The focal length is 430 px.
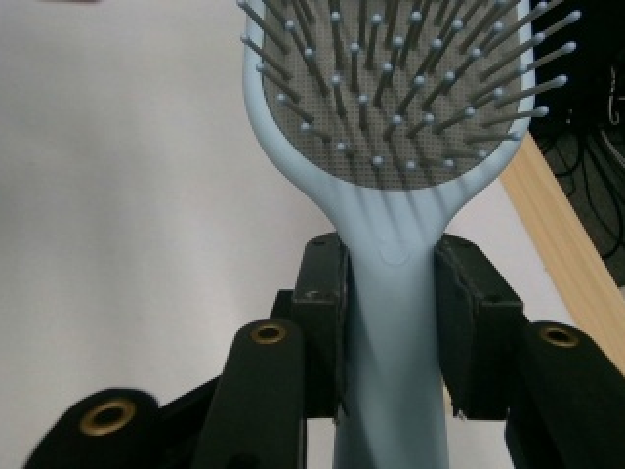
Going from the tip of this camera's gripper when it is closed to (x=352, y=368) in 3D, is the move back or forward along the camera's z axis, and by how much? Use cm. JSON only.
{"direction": "back", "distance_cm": 2.4}

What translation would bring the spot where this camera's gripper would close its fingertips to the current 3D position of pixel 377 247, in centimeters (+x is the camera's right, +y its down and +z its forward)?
(-0.3, -0.4, -1.8)

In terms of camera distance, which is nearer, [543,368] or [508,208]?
[543,368]

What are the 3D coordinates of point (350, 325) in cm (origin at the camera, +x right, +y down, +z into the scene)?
(0.8, 1.9, 9.0)

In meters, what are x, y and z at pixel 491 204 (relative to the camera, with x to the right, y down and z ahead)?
(0.167, -0.028, 0.384)

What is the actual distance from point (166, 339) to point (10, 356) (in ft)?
0.277

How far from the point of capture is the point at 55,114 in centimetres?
32.5

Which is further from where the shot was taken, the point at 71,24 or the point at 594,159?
the point at 594,159

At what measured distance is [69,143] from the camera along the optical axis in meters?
0.319

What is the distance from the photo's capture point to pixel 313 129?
0.096 meters

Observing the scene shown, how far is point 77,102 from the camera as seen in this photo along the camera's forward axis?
333 millimetres

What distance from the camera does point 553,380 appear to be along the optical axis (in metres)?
0.054

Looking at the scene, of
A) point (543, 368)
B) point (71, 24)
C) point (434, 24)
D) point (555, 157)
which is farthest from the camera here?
point (555, 157)

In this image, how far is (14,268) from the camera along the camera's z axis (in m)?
0.278

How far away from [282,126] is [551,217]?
0.410 m

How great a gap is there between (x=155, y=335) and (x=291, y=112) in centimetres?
22.4

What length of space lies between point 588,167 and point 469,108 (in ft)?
5.472

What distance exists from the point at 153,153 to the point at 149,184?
0.027 m

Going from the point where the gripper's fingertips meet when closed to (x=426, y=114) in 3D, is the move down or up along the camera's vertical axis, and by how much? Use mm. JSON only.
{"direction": "up", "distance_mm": 34}

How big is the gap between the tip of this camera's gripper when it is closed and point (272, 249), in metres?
0.214

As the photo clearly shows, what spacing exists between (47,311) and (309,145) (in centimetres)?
24.7

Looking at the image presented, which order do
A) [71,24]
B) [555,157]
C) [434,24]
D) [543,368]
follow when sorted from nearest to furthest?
[543,368] < [434,24] < [71,24] < [555,157]

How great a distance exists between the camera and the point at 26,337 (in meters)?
0.264

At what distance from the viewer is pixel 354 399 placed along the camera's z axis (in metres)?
0.086

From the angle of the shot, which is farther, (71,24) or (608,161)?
(608,161)

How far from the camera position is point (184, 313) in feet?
0.945

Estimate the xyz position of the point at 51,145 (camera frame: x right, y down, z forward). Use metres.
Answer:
(-0.185, -0.063, 0.315)
